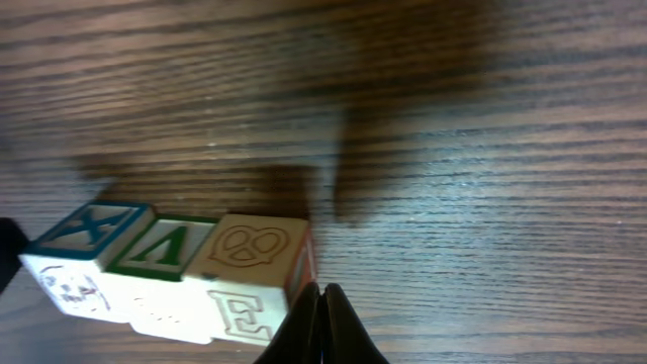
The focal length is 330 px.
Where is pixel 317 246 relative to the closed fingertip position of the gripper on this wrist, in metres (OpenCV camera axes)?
(-0.001, -0.012, 0.021)

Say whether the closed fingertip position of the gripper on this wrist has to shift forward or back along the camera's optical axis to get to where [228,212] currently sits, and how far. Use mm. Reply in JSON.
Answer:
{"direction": "forward", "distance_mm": 21}

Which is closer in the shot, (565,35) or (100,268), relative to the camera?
(565,35)

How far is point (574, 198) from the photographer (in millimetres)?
87

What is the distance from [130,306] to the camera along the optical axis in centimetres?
10.7

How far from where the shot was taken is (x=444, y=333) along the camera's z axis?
0.126 m

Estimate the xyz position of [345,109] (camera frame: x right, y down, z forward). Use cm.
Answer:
(0.7, -1.9, 8.7)

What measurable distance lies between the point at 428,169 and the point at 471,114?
0.018 m

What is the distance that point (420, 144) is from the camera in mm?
88

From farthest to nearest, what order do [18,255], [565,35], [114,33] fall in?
[18,255] → [114,33] → [565,35]

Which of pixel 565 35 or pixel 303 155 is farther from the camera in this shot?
pixel 303 155

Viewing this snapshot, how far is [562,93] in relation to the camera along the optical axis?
0.074 meters

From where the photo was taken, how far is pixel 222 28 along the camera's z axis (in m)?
0.083

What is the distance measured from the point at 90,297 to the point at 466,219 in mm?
125

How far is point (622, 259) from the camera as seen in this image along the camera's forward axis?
9.3 centimetres

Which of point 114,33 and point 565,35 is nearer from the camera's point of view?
point 565,35

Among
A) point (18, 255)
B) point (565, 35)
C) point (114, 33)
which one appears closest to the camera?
point (565, 35)

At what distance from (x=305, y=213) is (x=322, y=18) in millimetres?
59

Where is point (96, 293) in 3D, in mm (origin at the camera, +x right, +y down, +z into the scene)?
(-74, 38, 108)

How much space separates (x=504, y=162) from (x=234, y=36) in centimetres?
7.7

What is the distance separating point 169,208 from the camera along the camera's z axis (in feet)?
0.398

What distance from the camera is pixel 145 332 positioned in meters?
0.114

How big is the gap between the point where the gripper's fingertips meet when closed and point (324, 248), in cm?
2.4

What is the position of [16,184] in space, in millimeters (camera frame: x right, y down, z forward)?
(-124, 2, 133)

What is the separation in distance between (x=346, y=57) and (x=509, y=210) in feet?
0.205

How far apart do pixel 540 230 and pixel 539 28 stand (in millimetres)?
56

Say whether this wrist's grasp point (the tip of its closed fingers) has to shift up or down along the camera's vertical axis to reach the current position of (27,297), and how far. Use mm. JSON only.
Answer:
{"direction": "down", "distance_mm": 32}
